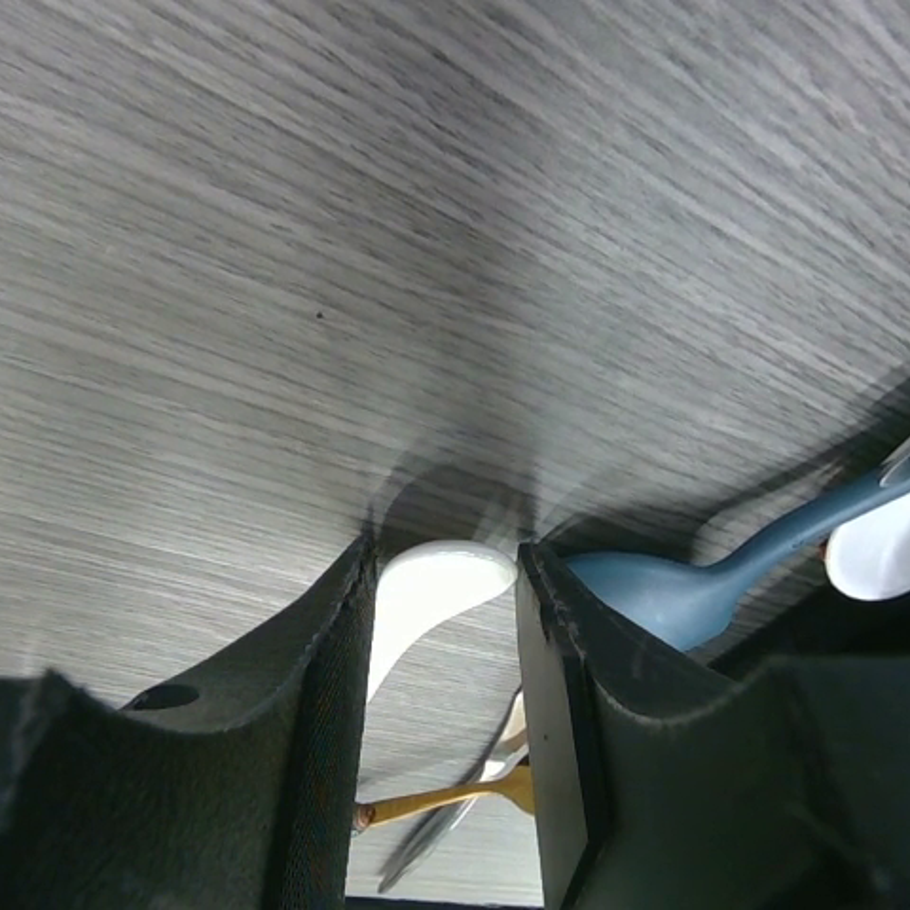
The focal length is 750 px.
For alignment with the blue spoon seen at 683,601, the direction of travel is right.
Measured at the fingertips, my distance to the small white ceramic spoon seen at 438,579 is 0.6 cm.
